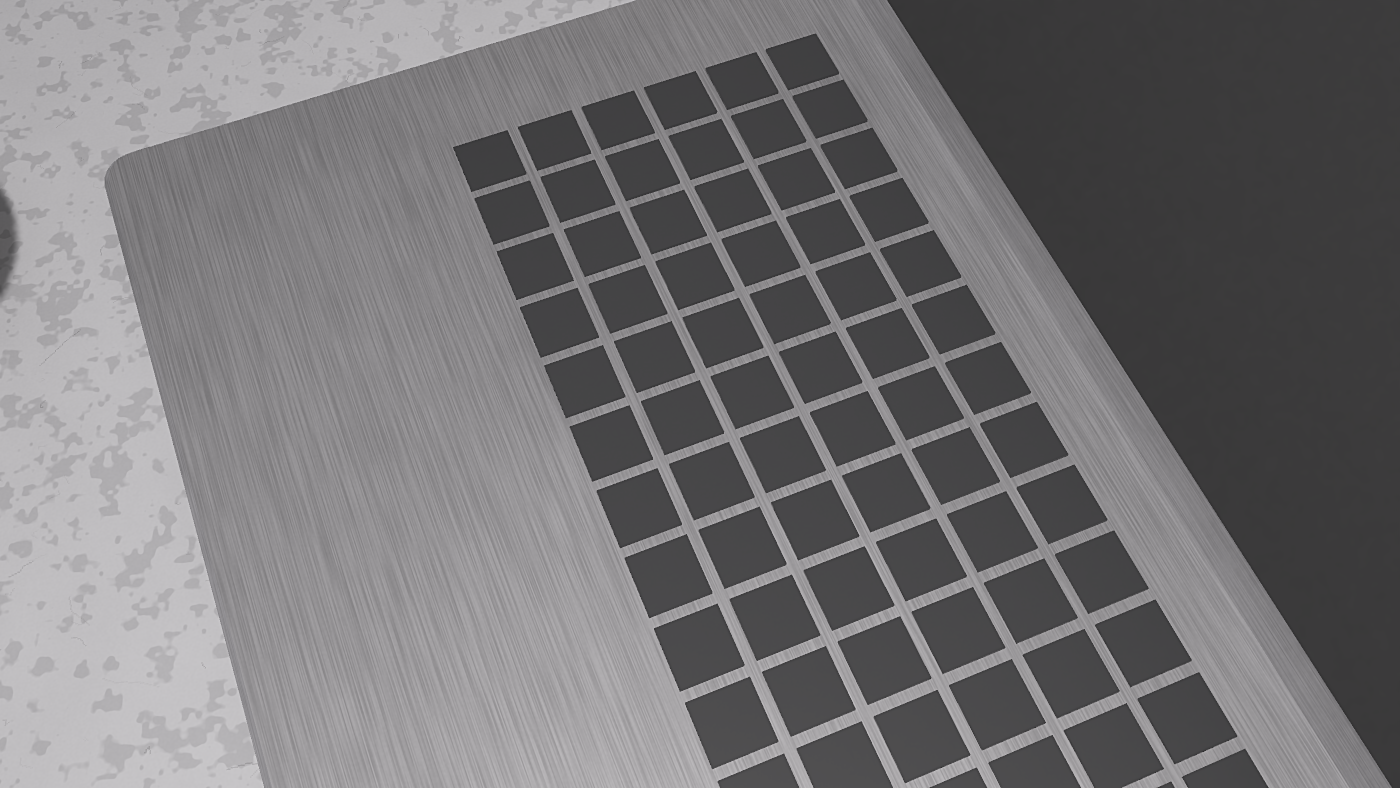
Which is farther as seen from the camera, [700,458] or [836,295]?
[836,295]

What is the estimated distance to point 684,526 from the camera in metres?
0.348

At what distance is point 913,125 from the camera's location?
0.408 m

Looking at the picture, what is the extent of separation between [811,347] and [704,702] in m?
0.097

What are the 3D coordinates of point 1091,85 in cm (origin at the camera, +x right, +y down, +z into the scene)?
(9.8, -7.7, 36.2)

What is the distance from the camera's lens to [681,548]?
344mm

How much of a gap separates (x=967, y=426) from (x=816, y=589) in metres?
0.059

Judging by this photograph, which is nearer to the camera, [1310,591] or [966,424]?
[1310,591]

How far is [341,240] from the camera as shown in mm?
389

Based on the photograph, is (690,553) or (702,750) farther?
(690,553)

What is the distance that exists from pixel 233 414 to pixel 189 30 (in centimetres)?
14.5

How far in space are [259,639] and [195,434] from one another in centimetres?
5.8

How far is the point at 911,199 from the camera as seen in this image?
0.395 meters

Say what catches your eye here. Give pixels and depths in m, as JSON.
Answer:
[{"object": "laptop", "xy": [804, 399], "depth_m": 0.364}]

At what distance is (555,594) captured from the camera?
34.0 cm

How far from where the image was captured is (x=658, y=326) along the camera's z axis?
37.5cm

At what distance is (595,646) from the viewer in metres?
0.334

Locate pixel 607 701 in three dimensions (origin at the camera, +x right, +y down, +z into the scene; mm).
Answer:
(-21, 69, 327)
